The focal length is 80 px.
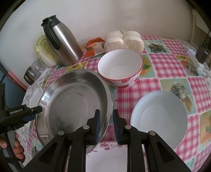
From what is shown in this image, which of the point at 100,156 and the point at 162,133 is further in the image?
the point at 100,156

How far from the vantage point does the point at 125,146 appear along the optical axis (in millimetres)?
126

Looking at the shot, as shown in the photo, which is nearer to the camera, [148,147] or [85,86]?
[148,147]

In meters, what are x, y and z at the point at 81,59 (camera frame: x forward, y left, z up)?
(0.358, 0.113, 0.153)

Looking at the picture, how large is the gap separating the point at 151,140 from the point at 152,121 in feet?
0.298

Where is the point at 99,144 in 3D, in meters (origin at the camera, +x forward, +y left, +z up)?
(0.132, 0.011, -0.103)

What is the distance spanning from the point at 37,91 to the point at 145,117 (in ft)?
1.262

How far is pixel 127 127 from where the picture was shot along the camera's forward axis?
76 mm

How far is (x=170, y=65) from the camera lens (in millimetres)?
198

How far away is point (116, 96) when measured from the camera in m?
0.207

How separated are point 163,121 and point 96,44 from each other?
0.359m

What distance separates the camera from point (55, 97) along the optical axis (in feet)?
0.749

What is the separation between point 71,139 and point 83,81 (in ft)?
0.579

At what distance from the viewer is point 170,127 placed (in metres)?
0.106

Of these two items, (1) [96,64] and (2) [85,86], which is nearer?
(2) [85,86]

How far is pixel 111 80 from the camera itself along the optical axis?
16.1cm

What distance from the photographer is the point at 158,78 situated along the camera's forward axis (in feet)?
0.639
